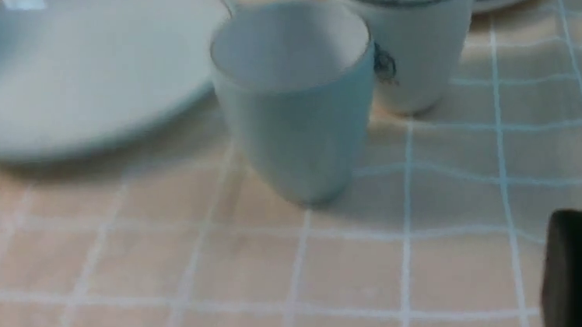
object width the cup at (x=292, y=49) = 2.6 inches.
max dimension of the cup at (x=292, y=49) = 3.9 inches.
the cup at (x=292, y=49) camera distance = 13.7 inches.
